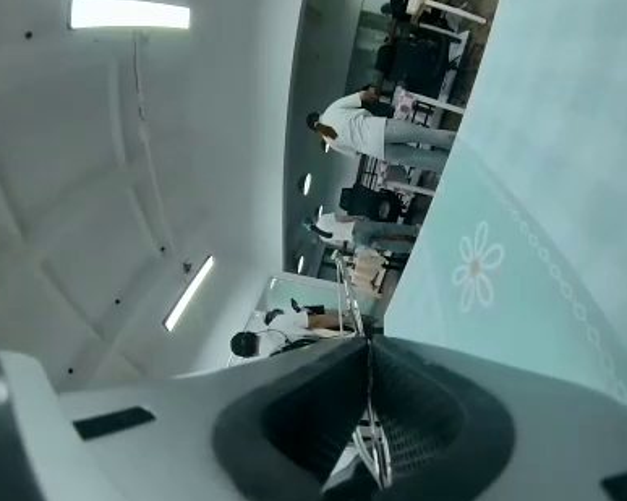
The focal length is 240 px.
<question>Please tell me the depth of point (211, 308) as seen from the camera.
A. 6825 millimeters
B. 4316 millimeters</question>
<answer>B. 4316 millimeters</answer>
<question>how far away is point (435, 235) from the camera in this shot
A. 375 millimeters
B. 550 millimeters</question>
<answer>B. 550 millimeters</answer>
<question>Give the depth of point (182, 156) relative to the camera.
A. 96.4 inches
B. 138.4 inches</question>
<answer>B. 138.4 inches</answer>
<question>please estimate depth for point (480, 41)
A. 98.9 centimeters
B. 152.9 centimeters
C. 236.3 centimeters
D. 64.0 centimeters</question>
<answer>B. 152.9 centimeters</answer>
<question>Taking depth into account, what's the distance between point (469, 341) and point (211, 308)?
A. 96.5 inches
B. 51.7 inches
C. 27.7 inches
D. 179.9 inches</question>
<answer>D. 179.9 inches</answer>
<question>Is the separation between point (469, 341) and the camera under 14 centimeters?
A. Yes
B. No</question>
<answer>B. No</answer>
